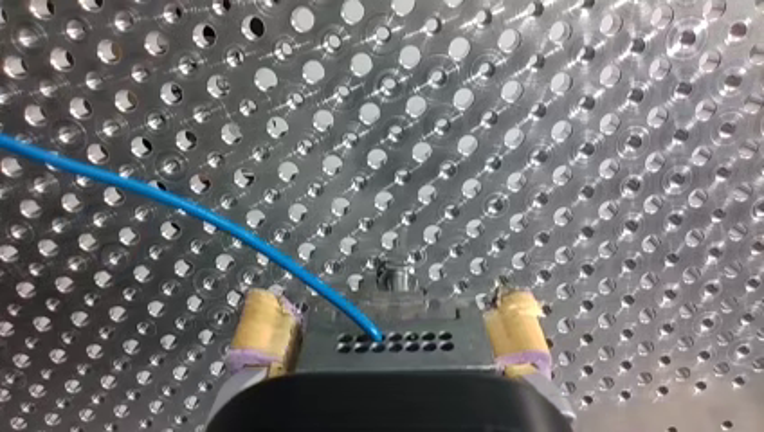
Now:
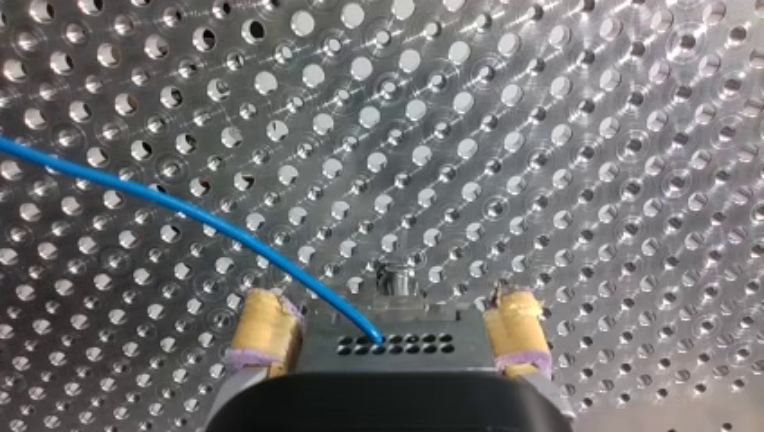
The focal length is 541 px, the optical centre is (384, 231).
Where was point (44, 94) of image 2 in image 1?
[44, 90]
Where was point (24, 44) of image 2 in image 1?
[24, 40]
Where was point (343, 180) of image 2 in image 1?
[343, 177]
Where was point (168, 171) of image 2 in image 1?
[168, 168]
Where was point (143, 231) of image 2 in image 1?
[143, 228]
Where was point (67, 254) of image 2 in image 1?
[67, 251]
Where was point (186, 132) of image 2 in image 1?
[186, 128]
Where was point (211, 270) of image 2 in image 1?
[211, 267]
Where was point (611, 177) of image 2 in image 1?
[611, 173]
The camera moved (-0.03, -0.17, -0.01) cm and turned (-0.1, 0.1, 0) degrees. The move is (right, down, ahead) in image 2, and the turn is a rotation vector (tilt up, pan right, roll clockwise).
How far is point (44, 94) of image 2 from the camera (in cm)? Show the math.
Same point in image 1: (44, 90)
Lens distortion: small
Without the rotation = (44, 90) rotated by (0.1, -0.1, 0) degrees = (43, 89)
Parallax in y = 89 - 94 = -5 px, too small to triangulate
Depth by eye ≈ 22.5 cm
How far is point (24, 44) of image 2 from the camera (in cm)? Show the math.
Same point in image 1: (24, 40)
Lens distortion: small
Without the rotation = (24, 40) rotated by (0.1, -0.1, 0) degrees = (22, 39)
Parallax in y = 39 - 44 = -5 px, too small to triangulate
Depth by eye ≈ 21.6 cm
